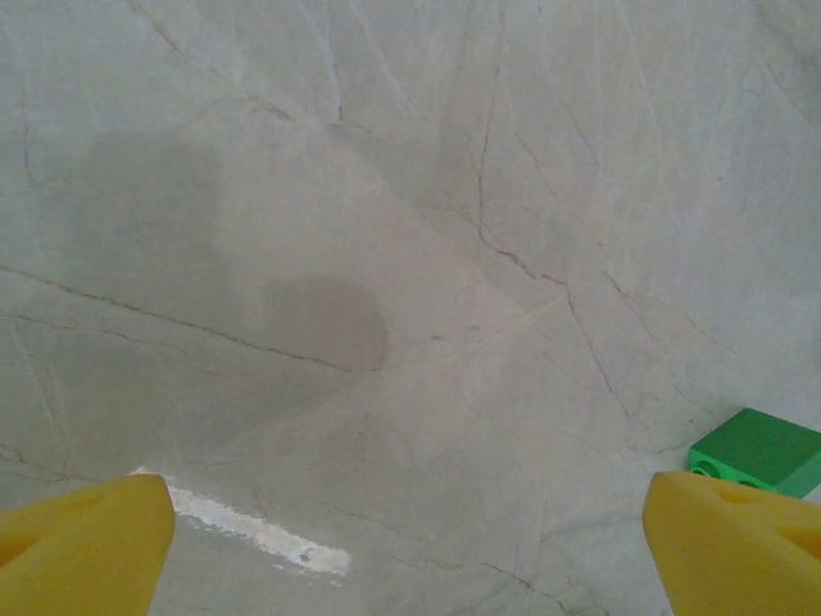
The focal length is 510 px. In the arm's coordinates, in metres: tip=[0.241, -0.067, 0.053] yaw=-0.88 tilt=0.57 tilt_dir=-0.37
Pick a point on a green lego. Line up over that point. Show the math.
Green lego: pixel (757, 449)
Where the gripper would land: (333, 427)
Gap right in the picture: about 0.158 m
Gap up in the picture: about -0.036 m
Picture right, in the arm's axes = (cos(yaw), sin(yaw)) = (cos(-0.88), sin(-0.88)) = (0.637, -0.771)
Picture up, in the arm's axes = (-sin(yaw), cos(yaw)) = (0.771, 0.637)
Move = gap right * picture right + gap up * picture up = 0.158 * (0.637, -0.771) + (-0.036) * (0.771, 0.637) = (0.073, -0.145) m
New position = tip + move = (0.241, -0.067) + (0.073, -0.145) = (0.314, -0.212) m
Distance to move = sqrt(0.073^2 + (-0.145)^2) = 0.162 m
Lined up to begin with (within 0.02 m)? 0.162 >= 0.02, so no
